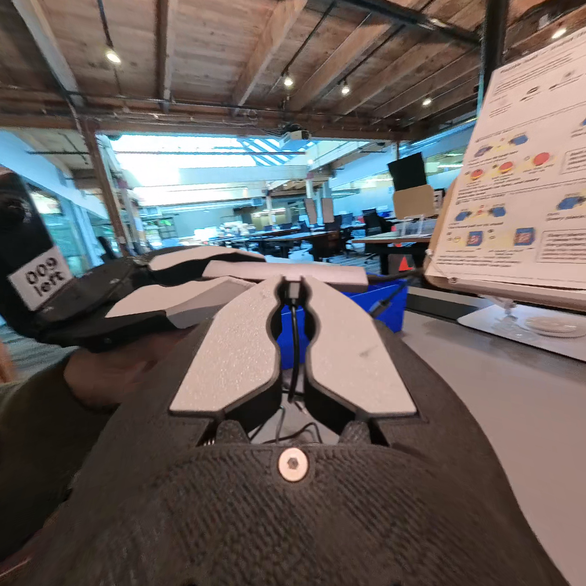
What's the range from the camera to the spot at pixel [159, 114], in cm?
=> 436.5 centimeters
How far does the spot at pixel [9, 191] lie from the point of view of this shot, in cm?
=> 13.9 centimeters
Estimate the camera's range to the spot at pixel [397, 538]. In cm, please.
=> 4.1 centimeters
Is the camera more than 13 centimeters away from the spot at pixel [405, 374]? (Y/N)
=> N
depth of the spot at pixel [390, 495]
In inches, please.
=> 1.8 inches
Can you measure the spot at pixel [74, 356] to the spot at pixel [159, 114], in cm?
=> 571.5 centimeters
